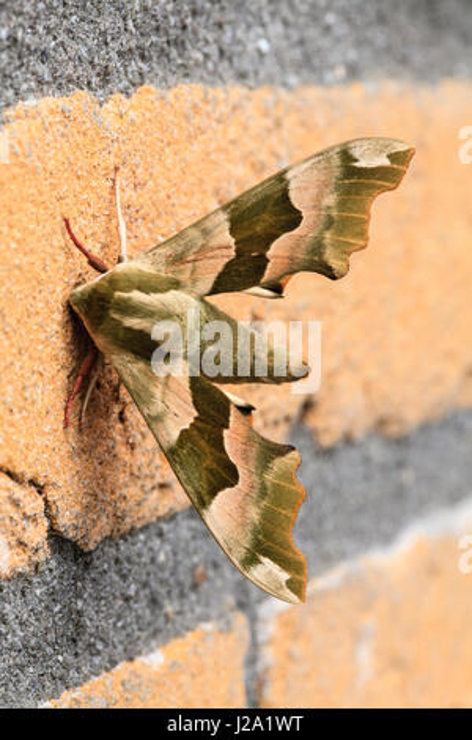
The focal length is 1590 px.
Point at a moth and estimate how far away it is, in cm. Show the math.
Location: (200, 400)
Opposite edges: (203, 520), (282, 170)
Apparent span = √((282 - 203)² + (520 - 170)²) = 359 px
Physical span ≈ 4.0 cm
Depth = focal length × physical span / apparent span = 1590 × 4.0 / 359 = 17.7 cm
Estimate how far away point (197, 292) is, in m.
0.182
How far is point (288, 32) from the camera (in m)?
0.222
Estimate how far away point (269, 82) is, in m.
0.218
